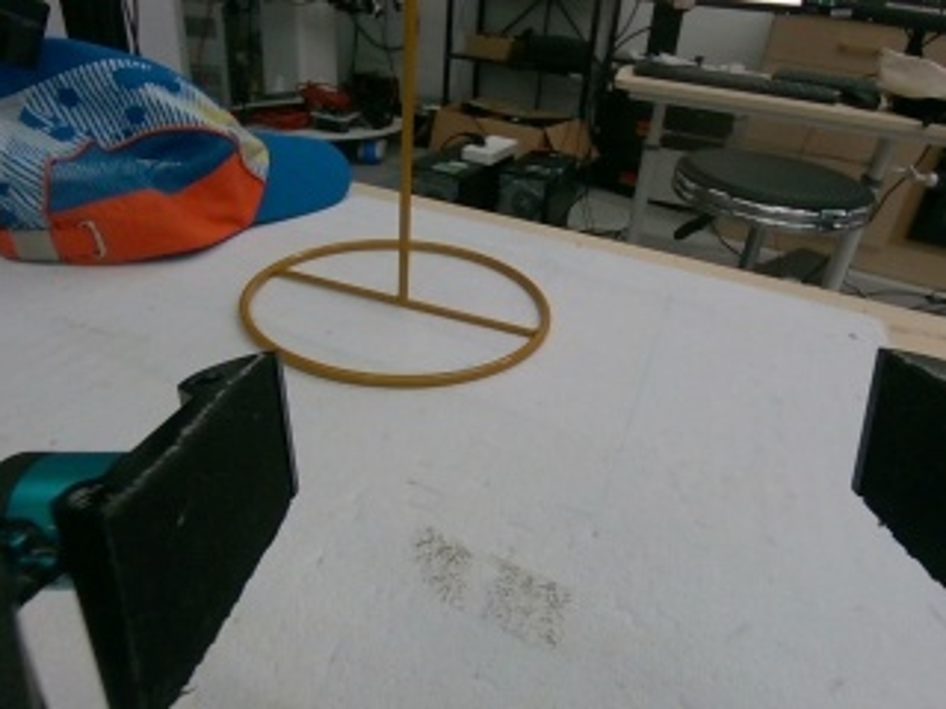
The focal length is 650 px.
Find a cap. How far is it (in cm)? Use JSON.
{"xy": [99, 166], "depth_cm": 34.3}
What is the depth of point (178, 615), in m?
0.064
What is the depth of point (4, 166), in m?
0.326
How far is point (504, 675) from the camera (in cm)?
16.7
